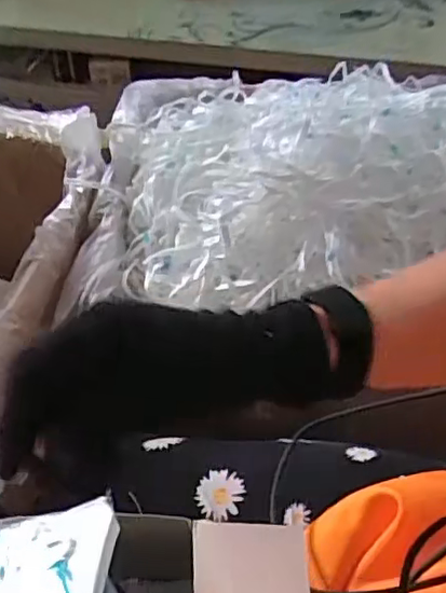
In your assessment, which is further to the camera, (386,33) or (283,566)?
(386,33)

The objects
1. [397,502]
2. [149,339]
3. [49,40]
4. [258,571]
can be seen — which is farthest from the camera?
[49,40]

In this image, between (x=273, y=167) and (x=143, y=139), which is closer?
(x=273, y=167)

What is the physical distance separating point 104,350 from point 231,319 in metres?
0.069

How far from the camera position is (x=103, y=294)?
2.171 feet

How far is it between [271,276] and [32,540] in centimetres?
35.5

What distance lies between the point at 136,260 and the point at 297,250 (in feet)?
0.568

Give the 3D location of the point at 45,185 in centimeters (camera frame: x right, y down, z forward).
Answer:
(-22.0, -13.5, 82.7)

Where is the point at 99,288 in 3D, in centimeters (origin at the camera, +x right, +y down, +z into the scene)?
(-12.4, -0.7, 66.1)

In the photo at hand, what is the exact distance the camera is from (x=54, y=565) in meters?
0.367

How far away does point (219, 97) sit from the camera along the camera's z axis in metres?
0.790

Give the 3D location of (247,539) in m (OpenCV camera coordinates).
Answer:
(0.016, 0.153, 0.396)

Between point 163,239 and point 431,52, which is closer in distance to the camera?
point 163,239

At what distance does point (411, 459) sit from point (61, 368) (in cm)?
38.0

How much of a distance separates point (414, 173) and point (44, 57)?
86.4 centimetres

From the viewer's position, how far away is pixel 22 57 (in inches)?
49.78

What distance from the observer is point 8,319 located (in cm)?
63.0

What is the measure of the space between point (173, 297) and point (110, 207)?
0.138 meters

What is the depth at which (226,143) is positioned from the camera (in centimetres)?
71.3

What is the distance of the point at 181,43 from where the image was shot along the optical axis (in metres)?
1.187

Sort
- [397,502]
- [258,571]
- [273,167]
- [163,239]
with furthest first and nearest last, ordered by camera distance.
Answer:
[163,239] > [273,167] > [397,502] > [258,571]

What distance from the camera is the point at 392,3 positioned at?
1317 millimetres

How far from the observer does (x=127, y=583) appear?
0.500 m
